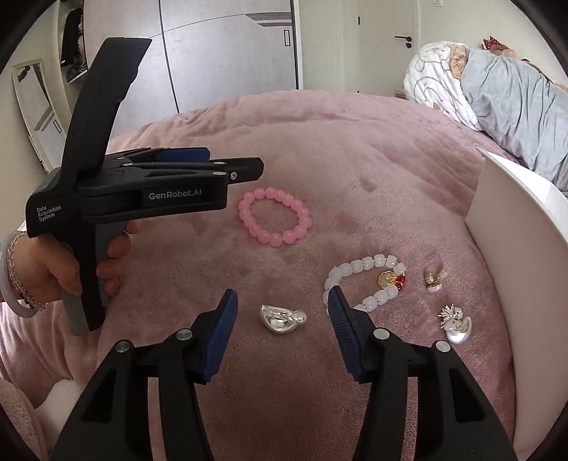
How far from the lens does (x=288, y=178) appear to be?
248 mm

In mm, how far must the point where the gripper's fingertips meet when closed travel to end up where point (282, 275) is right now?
36

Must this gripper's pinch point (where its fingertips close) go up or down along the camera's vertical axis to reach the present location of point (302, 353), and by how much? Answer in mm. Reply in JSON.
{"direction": "down", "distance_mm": 36}

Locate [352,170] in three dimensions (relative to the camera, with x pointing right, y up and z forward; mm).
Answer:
(87, 84, 260)

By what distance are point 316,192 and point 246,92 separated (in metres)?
1.534

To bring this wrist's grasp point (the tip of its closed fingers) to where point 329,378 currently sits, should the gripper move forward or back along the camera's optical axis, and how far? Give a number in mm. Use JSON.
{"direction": "back", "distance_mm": 21}

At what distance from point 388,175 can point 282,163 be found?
14.0cm

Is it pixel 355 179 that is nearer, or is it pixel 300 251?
pixel 300 251

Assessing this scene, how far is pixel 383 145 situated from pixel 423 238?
0.210 m

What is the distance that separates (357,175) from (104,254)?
27.3 centimetres

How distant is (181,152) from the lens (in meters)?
0.190

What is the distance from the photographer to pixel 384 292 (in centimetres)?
14.7

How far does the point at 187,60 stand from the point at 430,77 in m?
1.463

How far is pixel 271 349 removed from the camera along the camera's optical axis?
12.4 cm

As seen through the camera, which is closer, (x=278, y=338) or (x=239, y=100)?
(x=278, y=338)

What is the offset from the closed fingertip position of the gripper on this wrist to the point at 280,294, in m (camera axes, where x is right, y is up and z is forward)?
(-0.003, -0.005, 0.023)

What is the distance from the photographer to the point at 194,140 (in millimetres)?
337

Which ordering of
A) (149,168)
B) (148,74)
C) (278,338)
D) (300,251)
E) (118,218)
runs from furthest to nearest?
(148,74), (300,251), (278,338), (149,168), (118,218)

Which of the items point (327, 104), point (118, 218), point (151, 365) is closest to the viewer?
point (151, 365)

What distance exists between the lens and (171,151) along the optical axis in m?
0.179

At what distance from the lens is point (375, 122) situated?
15.39 inches

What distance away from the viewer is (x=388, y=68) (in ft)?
4.571

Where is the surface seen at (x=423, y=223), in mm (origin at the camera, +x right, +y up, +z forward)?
(147, 14, 196)

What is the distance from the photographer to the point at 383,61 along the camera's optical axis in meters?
1.406

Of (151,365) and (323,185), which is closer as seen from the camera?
(151,365)

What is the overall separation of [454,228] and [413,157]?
0.167 meters

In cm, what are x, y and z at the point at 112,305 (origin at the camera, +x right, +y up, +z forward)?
(-14.8, -5.9, 13.8)
